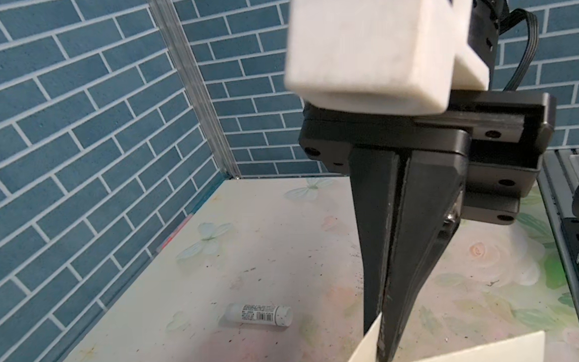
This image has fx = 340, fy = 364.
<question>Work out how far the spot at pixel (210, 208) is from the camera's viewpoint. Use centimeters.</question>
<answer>Somewhere near 81.5 centimeters.</answer>
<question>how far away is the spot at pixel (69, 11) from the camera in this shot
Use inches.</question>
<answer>Around 25.2 inches.</answer>
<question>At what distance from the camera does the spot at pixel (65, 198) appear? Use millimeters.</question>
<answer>Estimated at 615 millimeters.</answer>
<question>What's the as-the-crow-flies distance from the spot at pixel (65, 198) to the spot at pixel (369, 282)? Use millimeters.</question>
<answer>I get 620 millimeters.</answer>
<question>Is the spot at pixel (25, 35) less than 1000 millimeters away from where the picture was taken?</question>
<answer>yep</answer>
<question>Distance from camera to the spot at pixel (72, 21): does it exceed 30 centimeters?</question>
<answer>yep</answer>
